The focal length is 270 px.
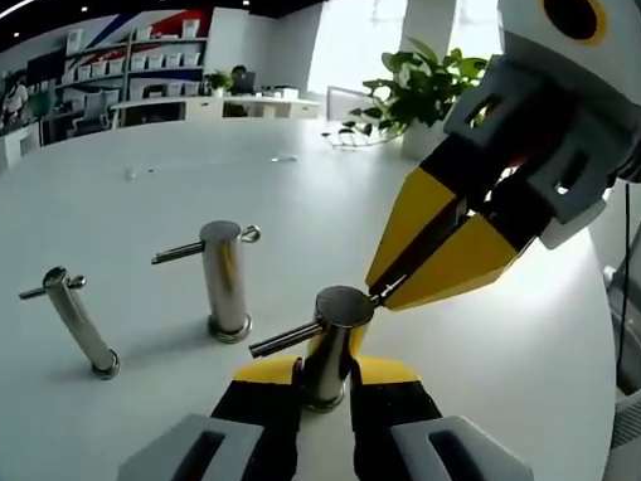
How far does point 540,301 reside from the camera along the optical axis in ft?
0.684

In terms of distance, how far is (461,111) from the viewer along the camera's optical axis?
0.093 m

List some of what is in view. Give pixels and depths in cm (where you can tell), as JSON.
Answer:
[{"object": "counter", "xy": [504, 359], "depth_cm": 14.4}, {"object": "cotter pin", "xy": [285, 338]}]

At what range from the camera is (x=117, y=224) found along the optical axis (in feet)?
0.679

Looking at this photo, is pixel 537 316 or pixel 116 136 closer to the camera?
pixel 537 316

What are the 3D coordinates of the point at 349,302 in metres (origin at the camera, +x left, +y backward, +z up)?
(-0.010, -0.089, -0.021)

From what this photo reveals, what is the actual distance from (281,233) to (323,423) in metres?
0.170

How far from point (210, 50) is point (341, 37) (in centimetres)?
261.1

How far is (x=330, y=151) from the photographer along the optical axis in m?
0.572

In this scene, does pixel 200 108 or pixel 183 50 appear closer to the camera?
pixel 200 108

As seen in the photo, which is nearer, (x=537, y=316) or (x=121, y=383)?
(x=121, y=383)

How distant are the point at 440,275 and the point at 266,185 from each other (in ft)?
0.953

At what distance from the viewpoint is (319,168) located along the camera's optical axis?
0.442 metres

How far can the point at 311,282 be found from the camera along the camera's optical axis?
7.55 inches

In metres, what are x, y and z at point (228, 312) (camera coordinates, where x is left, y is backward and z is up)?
(0.047, -0.127, -0.037)

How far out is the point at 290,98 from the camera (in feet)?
11.029

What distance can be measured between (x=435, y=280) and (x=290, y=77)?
5206 millimetres

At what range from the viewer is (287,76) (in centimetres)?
432.7
